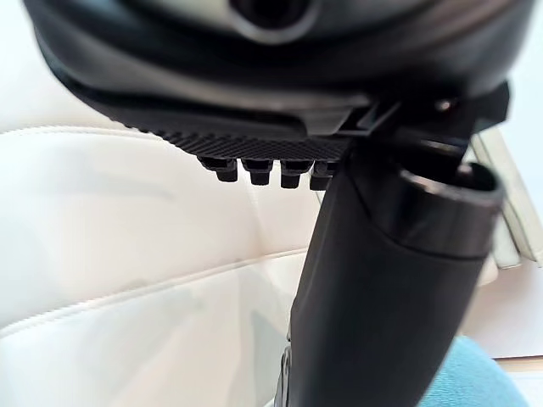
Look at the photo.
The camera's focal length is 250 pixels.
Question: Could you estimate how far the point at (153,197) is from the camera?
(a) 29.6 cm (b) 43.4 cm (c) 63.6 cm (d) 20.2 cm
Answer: (a) 29.6 cm

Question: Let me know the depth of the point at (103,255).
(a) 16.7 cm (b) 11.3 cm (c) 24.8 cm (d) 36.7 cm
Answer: (c) 24.8 cm

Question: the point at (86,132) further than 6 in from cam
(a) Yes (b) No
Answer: (a) Yes

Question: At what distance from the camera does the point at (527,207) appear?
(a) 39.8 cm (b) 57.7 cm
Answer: (b) 57.7 cm

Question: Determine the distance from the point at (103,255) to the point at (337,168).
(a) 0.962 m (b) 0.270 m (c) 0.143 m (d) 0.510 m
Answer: (b) 0.270 m

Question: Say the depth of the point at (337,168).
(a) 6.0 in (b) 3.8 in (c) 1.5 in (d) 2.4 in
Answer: (d) 2.4 in

